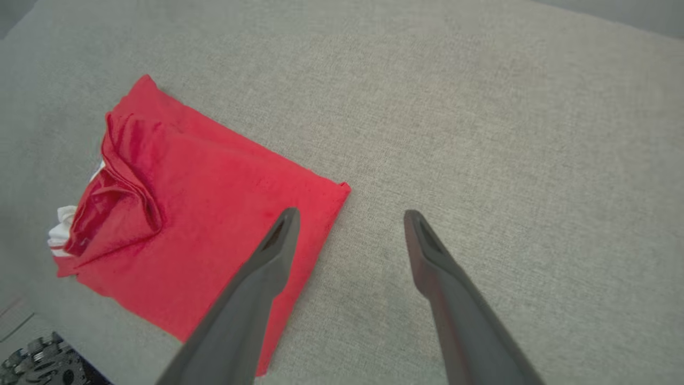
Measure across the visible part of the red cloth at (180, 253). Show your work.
True span ≈ 16.1 cm
Opposite edges: (146, 319), (242, 136)
Span in pixels = √((242 − 146)² + (319 − 136)²) = 207 px
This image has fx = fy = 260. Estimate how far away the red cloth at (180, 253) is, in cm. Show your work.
Depth = focal length × true span ÷ span in pixels = 260 × 16.1 ÷ 207 = 20.2 cm
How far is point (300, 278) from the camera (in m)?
0.19
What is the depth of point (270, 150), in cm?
22.2
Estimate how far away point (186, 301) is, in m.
0.19
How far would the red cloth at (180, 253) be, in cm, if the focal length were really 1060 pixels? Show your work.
Depth = focal length × true span ÷ span in pixels = 1060 × 16.1 ÷ 207 = 82.4 cm
